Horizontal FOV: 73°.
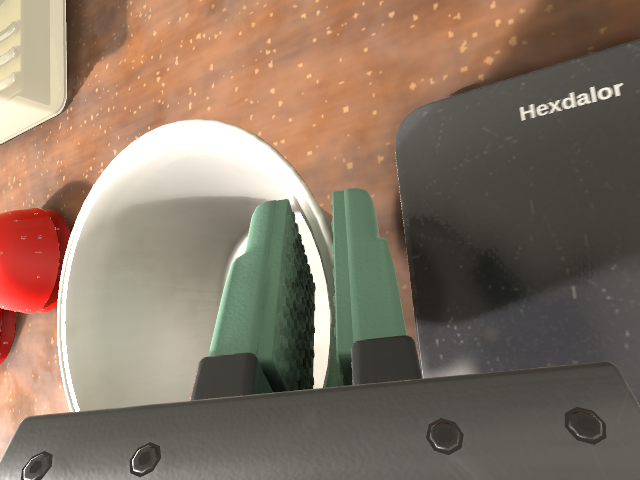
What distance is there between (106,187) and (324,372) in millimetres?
120

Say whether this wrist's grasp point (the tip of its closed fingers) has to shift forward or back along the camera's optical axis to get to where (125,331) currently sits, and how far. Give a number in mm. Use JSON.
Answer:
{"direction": "forward", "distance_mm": 58}

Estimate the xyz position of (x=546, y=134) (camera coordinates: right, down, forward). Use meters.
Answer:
(0.105, -0.049, 0.200)

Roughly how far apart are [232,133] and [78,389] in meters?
0.12

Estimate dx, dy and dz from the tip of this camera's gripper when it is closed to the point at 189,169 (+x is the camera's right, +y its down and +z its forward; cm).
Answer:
(-5.2, -2.9, 3.7)

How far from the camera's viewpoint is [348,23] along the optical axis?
0.28 meters

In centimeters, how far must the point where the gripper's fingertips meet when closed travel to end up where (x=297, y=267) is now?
1.9

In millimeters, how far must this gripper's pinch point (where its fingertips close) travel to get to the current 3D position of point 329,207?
148

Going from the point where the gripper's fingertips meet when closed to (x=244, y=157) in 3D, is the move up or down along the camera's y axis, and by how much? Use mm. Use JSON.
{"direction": "up", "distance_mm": 28}

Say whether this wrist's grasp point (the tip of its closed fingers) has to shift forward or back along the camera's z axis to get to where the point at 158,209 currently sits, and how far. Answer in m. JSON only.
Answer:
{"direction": "forward", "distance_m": 0.053}

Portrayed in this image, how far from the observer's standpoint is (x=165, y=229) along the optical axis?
7.62 inches

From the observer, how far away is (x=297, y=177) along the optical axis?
0.393ft

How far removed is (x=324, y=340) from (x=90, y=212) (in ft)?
0.37

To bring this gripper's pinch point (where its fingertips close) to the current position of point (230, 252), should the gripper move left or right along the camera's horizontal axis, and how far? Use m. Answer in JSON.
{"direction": "left", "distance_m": 0.047}

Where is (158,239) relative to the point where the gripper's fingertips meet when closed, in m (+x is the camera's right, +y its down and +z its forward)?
(-0.073, -0.001, 0.063)

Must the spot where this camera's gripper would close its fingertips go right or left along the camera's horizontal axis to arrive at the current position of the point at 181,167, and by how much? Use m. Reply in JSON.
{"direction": "left", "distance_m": 0.054}

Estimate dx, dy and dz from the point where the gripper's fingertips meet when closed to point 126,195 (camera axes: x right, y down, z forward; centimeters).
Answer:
(-7.8, -1.9, 4.0)

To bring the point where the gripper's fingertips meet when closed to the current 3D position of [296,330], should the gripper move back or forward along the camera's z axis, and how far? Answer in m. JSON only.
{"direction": "back", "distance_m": 0.026}

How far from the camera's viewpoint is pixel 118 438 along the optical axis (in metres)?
0.07

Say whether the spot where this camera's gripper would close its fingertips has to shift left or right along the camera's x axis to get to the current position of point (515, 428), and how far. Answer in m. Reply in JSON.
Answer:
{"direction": "right", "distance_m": 0.025}
